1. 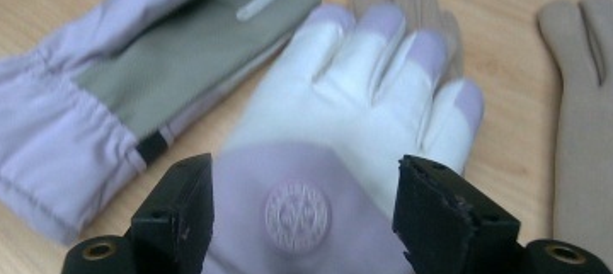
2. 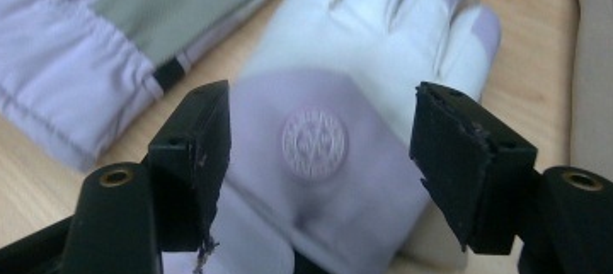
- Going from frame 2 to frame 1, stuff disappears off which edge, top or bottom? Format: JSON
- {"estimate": "bottom"}
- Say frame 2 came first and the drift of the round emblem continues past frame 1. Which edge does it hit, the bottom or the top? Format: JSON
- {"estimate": "the bottom"}
